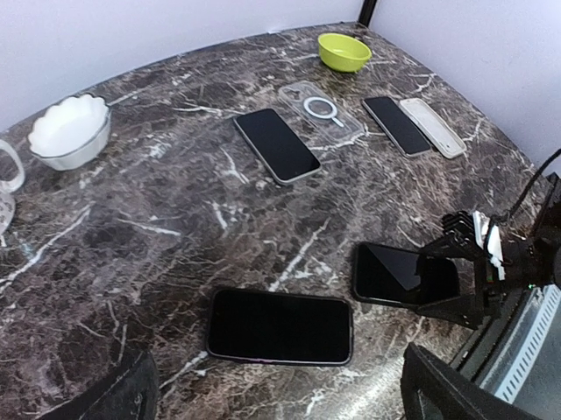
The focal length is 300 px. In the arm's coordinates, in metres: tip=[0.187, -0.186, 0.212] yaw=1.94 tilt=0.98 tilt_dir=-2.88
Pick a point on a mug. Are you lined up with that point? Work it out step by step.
Mug: at (16, 183)
Going straight down, the gripper lands at: (246, 374)
Offset right in the image ≈ -0.337 m
Offset up in the image ≈ 0.196 m
Image right, in the arm's axes = (cos(yaw), sin(yaw)) = (cos(1.94), sin(1.94)) = (-0.361, 0.933)
Image up, in the arm's axes = (-sin(yaw), cos(yaw)) = (-0.933, -0.361)
Move = offset right × image right + offset up × image up = -0.337 × (-0.361, 0.933) + 0.196 × (-0.933, -0.361) = (-0.061, -0.385) m
Goal = tip + move = (0.187, -0.186) + (-0.061, -0.385) = (0.126, -0.571) m
Length of the move = √((-0.061)² + (-0.385)²) = 0.390 m
Lined up (within 0.02 m)? 0.390 ≥ 0.02, so no
